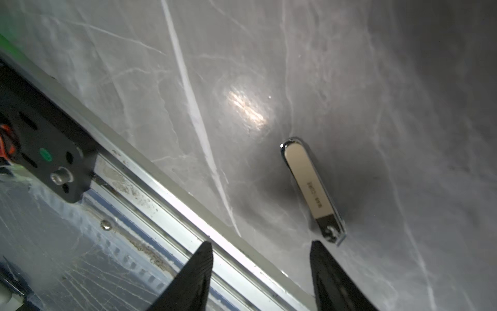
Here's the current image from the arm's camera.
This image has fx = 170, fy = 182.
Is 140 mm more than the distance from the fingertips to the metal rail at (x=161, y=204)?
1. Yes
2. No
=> 1
